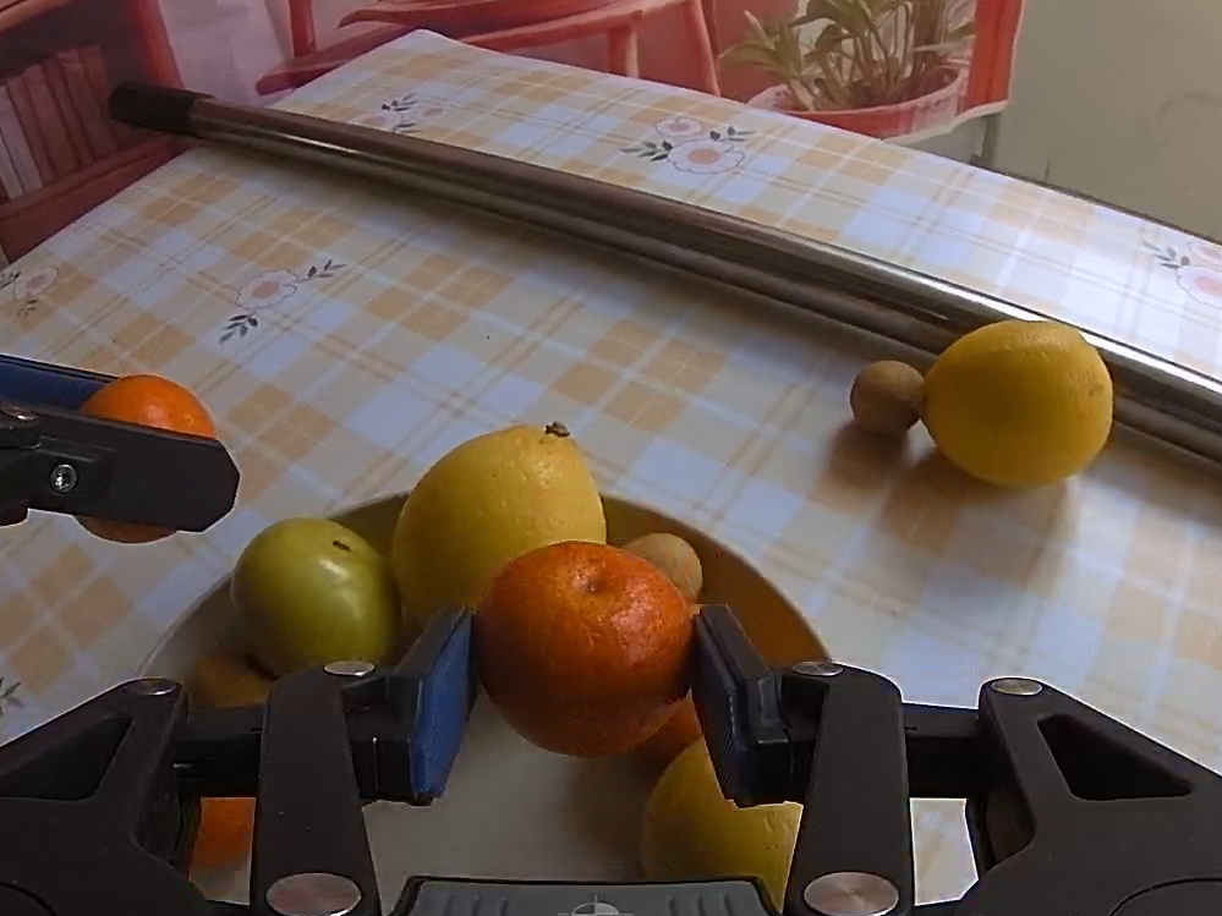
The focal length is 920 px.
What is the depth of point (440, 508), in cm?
22.8
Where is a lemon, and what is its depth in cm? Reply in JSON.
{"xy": [1017, 401], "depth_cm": 25.6}
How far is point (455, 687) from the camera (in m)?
0.122
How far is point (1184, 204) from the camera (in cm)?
117.9
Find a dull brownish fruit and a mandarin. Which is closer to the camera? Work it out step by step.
Dull brownish fruit: at (887, 395), depth ≈ 29.3 cm
Mandarin: at (581, 638), depth ≈ 12.9 cm
Compare the depths: 12.9 < 29.3
Closer: mandarin
